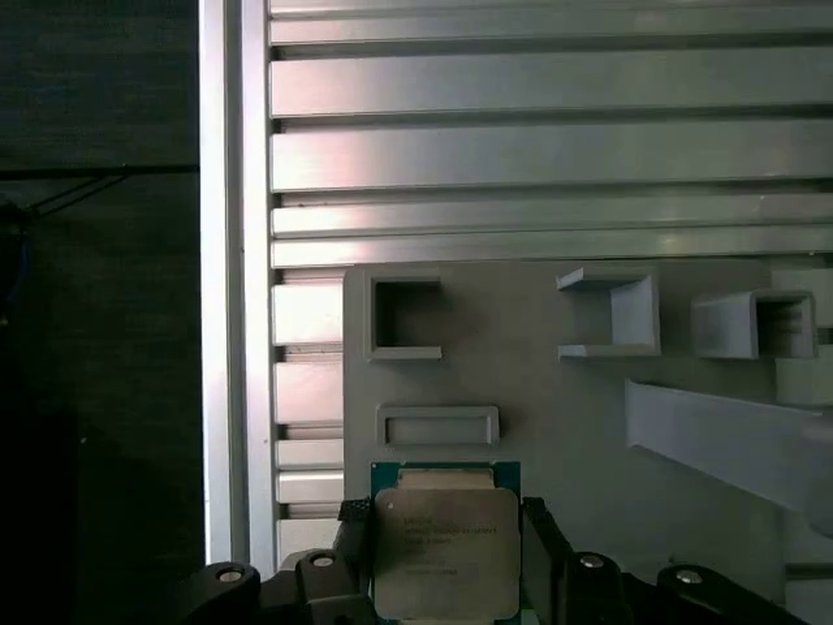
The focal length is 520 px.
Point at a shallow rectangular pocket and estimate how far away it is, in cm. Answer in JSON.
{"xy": [437, 426], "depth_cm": 24.9}
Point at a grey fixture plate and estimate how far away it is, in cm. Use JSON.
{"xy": [573, 392], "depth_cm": 25.8}
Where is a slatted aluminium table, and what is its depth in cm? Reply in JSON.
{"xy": [519, 145], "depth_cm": 27.1}
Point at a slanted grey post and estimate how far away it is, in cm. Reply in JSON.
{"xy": [717, 436], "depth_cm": 18.2}
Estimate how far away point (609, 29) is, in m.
0.274
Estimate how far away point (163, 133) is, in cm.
113.7
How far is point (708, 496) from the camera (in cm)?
25.6
